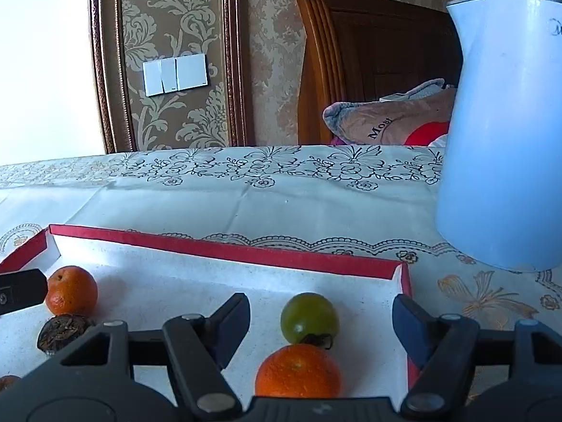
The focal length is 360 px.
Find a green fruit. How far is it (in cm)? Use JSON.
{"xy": [309, 317], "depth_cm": 19.1}
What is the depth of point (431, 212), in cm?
35.7
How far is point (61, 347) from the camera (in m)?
0.162
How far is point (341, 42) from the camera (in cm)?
108.4
